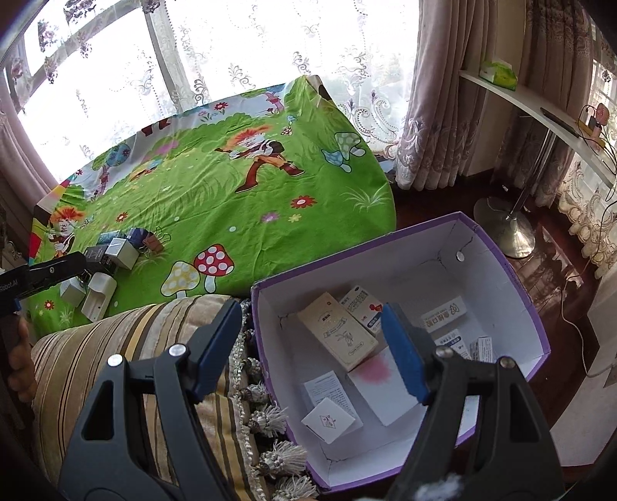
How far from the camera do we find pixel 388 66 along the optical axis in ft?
2.272

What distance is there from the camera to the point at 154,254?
1.031ft

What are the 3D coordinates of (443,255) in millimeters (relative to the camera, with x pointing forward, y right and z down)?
(356, 220, 27)

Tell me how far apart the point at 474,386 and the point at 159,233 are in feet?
1.409

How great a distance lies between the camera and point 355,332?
0.271 meters

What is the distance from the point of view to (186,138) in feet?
1.832

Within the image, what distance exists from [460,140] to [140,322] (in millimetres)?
1222

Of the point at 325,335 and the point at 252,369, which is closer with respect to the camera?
the point at 252,369

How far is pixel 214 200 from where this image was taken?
0.373 metres

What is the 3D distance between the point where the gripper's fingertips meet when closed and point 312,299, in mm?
189

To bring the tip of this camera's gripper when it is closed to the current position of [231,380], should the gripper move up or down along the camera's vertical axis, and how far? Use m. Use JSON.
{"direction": "down", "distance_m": 0.075}

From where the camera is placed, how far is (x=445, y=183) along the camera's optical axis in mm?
1039

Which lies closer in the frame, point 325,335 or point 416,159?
point 325,335

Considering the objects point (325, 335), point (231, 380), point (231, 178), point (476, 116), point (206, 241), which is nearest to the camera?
point (231, 380)

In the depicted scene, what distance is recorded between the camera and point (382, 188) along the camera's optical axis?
333 mm

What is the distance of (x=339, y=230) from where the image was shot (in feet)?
0.985

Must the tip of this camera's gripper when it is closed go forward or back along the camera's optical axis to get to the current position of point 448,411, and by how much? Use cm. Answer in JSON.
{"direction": "back", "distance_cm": 8.4}

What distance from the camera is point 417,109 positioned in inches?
30.54

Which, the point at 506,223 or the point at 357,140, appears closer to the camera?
the point at 357,140

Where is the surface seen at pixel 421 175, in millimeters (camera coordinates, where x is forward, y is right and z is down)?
(1004, 511, -299)

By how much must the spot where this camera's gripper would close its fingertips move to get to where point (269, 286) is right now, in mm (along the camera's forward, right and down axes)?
(136, -50, 17)

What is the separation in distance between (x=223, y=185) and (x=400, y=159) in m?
0.910

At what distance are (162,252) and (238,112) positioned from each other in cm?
47.2

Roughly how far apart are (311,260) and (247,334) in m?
0.113

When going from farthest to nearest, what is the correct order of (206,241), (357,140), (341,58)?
(341,58), (357,140), (206,241)

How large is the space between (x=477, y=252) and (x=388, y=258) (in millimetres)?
136

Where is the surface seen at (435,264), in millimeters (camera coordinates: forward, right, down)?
(365, 210, 42)
